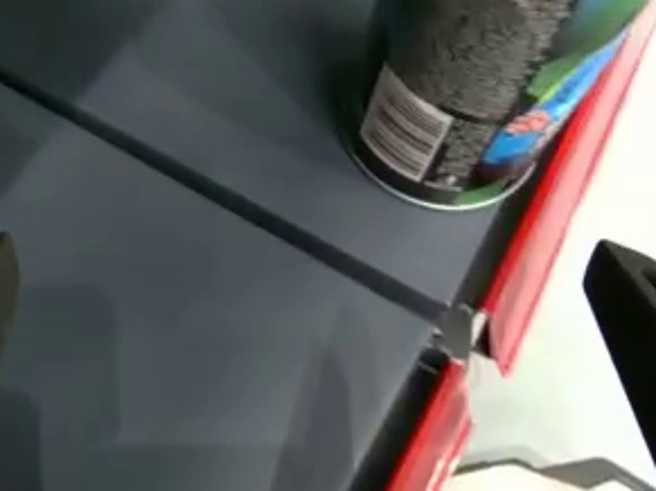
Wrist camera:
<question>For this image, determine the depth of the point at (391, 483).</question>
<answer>About 20.6 centimeters</answer>
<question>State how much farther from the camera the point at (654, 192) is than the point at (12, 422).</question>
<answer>About 121.3 centimeters</answer>
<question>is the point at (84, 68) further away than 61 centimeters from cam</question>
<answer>No</answer>
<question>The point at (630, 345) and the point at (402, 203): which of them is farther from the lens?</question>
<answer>The point at (402, 203)</answer>
